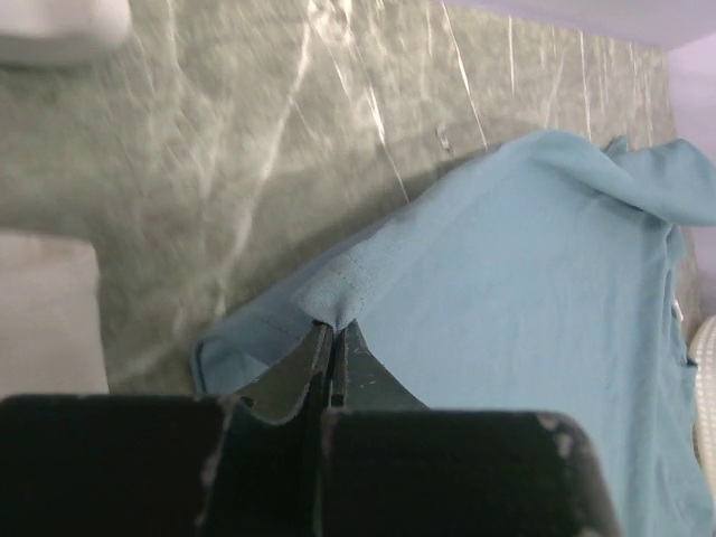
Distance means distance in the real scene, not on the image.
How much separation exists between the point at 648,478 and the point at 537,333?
252 millimetres

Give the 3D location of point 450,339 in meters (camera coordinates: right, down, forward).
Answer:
(0.059, 0.043, 0.274)

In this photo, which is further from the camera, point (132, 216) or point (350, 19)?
point (350, 19)

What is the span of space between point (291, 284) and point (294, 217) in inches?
1.26

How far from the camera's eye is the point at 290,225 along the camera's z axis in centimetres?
20.4

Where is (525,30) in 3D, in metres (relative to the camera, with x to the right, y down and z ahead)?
(0.143, -0.204, 0.368)

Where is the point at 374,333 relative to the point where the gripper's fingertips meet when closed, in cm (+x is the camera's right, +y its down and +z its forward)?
(1.5, 1.6, 8.4)

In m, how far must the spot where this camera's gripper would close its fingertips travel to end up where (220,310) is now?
0.058

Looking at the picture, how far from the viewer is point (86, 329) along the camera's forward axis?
12.8 cm

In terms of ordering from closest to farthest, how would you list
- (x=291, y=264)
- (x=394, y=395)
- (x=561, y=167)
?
(x=394, y=395) → (x=291, y=264) → (x=561, y=167)

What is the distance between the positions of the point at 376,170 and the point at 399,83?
6.1 cm

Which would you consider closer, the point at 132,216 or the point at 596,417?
the point at 132,216

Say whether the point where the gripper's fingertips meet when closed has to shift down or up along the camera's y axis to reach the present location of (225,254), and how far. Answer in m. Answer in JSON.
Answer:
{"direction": "up", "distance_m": 0.025}

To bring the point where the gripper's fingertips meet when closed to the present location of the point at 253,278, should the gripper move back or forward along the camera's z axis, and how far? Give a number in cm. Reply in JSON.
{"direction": "forward", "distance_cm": 4.0}

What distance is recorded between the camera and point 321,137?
0.219 meters

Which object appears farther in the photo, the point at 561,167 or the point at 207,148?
the point at 561,167

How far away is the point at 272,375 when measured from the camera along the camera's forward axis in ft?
0.299

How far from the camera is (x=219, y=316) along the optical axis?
17.9 cm

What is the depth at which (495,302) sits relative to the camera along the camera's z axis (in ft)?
1.004

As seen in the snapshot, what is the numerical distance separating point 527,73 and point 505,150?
0.111 m

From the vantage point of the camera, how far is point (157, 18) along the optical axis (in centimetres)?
17.0

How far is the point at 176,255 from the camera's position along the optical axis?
169 millimetres

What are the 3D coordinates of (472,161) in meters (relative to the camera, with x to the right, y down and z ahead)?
(0.075, -0.070, 0.281)

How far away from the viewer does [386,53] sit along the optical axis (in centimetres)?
25.4

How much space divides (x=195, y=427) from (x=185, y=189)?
0.516 feet

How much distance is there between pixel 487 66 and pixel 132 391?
0.314 metres

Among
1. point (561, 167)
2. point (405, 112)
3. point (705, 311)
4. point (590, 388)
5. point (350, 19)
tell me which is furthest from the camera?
point (705, 311)
